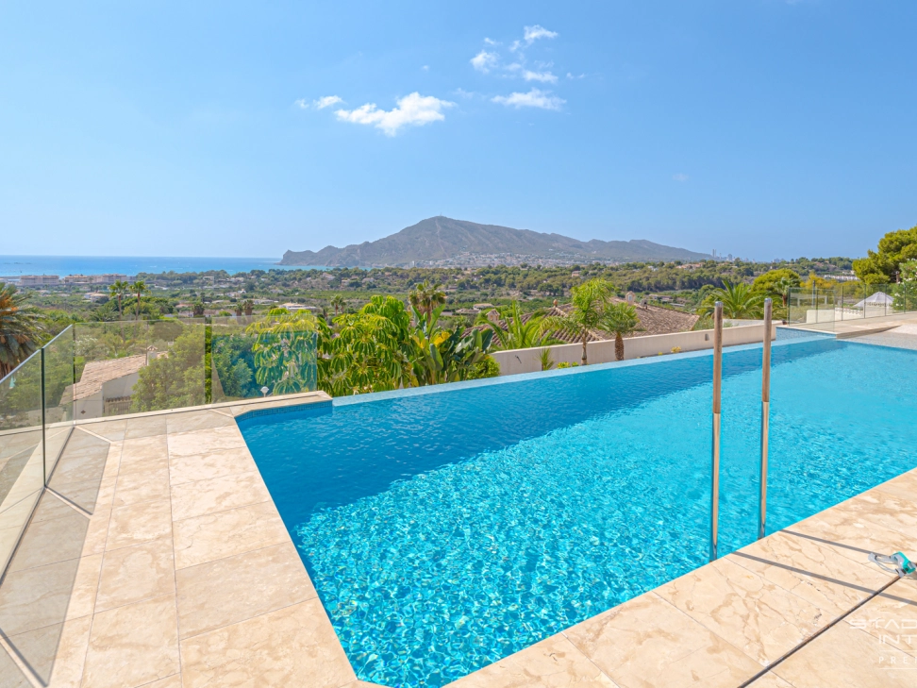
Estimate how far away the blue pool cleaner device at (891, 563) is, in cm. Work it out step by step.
Endpoints: (869, 553), (915, 570)
True size ≈ 27.6 cm
Apparent size = √((915 - 869)² + (570 - 553)²) = 49 px
Focal length ≈ 520 px
Distance = focal length × true size / apparent size = 520 × 27.6 / 49 = 292.9 cm
